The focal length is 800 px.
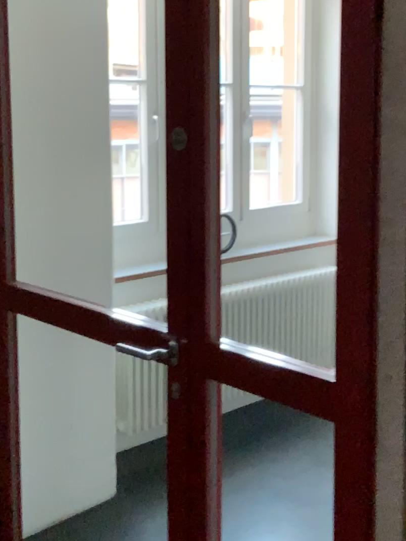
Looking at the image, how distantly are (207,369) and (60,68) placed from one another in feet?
5.34

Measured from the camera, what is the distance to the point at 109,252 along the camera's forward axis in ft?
11.8

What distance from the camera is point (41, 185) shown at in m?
3.14

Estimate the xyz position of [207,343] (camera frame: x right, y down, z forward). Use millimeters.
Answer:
(12, 180, 2012)

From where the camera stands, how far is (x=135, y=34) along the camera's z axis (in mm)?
4140

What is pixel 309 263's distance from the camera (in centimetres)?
471

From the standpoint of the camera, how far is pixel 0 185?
272cm

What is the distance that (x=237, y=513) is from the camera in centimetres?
339

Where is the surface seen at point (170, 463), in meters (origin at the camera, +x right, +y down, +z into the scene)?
(-0.09, 0.51, 2.17)

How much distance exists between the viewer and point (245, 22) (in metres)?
4.59

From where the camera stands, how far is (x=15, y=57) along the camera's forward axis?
2.93 metres

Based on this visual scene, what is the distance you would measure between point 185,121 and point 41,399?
1728 millimetres

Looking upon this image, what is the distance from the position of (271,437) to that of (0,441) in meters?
1.63

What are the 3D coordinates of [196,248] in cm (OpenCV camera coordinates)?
(-2, -5, 198)

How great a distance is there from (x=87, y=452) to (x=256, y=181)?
206 centimetres

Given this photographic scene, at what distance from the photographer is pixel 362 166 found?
1.60 metres
